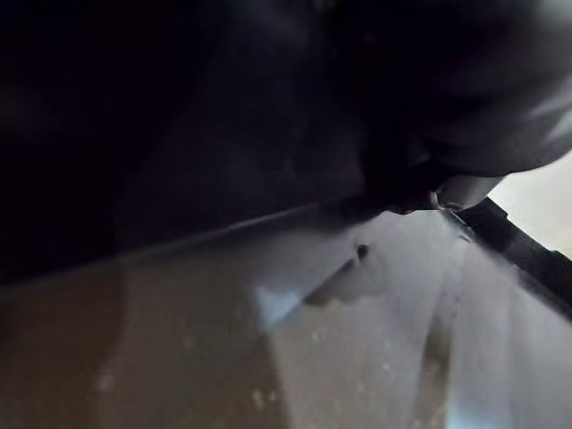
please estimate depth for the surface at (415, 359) Roughly 9.1cm from the viewpoint.
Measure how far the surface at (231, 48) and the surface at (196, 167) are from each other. approx 3.0cm
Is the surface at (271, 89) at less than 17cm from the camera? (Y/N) Y
